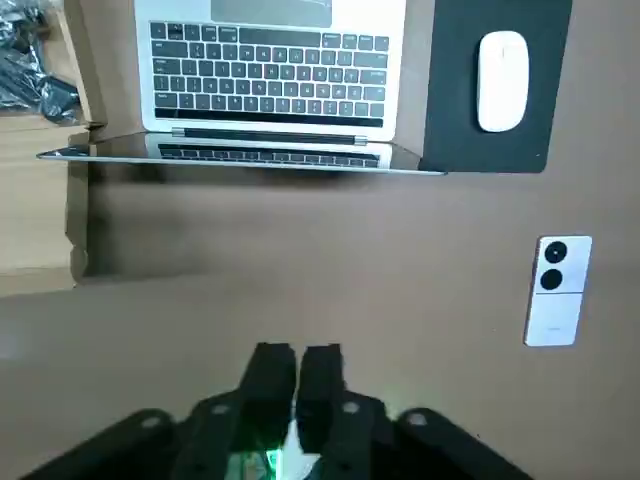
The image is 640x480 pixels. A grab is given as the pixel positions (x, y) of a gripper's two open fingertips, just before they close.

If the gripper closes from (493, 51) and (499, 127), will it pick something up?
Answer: No

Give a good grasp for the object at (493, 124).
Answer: [[461, 97], [532, 83]]

